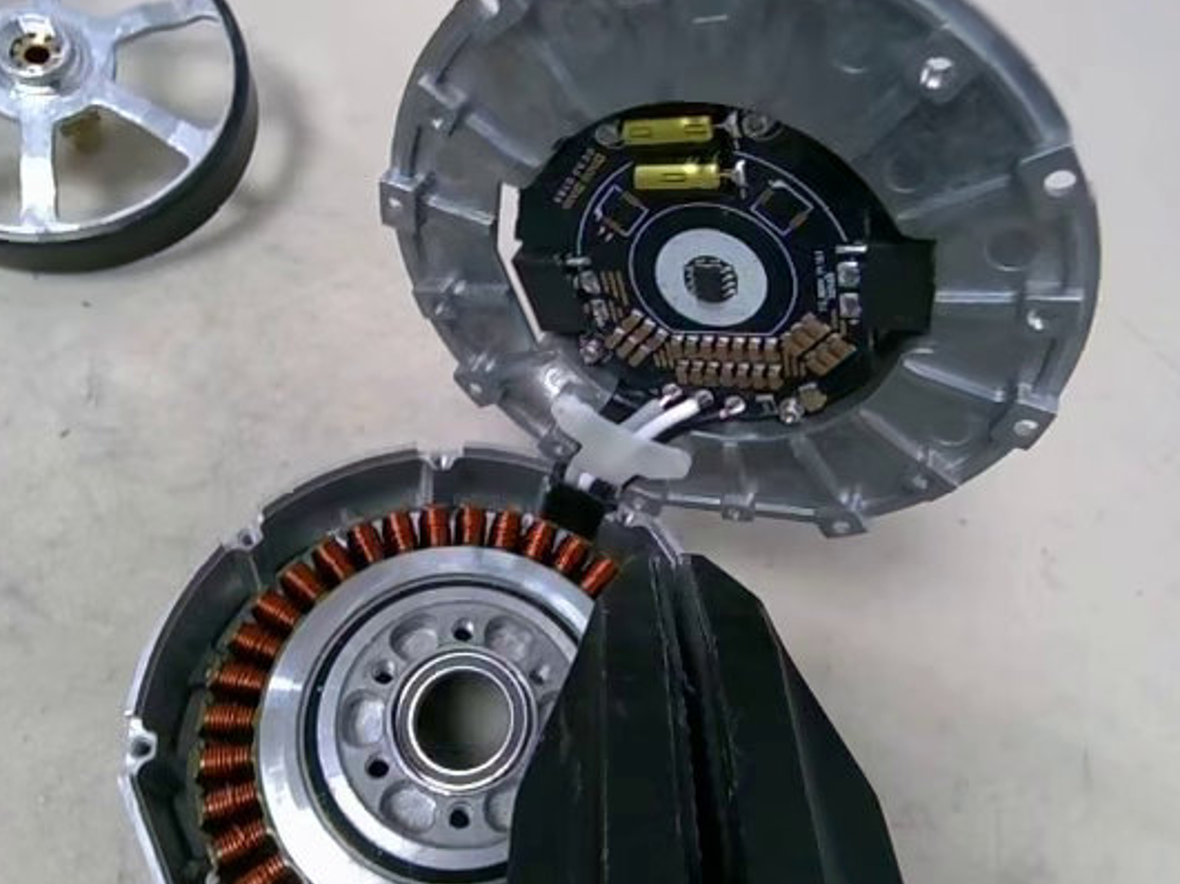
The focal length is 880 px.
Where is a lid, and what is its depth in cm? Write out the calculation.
Pixel: (727, 167)
Opposite edges: (391, 165), (1095, 277)
Apparent span = sqrt((1095 - 391)**2 + (277 - 165)**2) = 713 px
Physical span ~ 8.7 cm
Depth = focal length * physical span / apparent span = 880 * 8.7 / 713 = 10.7 cm
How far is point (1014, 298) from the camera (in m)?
0.100
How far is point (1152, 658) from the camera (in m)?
0.185
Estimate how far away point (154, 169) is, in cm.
20.4
